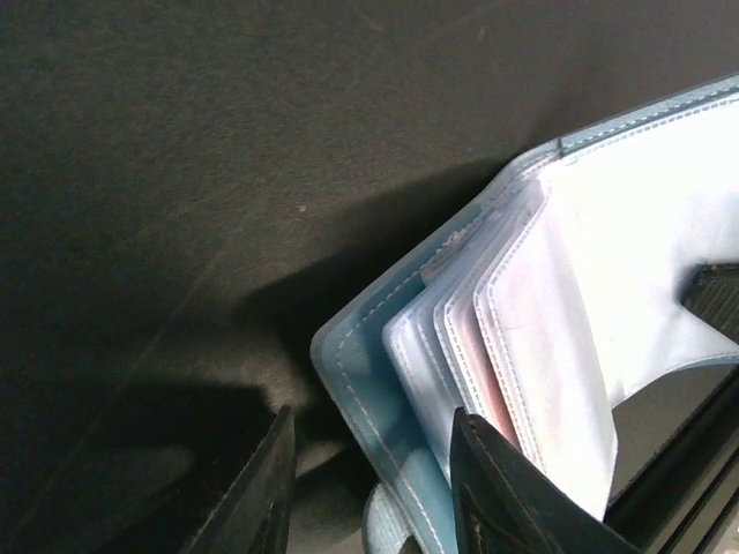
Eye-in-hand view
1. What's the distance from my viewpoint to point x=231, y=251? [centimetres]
8.7cm
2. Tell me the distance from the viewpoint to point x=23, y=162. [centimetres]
6.8cm
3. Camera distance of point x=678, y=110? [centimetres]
12.3cm
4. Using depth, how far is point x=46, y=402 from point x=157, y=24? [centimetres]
6.5cm
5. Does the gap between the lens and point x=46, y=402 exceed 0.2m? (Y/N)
N
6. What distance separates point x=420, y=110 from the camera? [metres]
0.110m
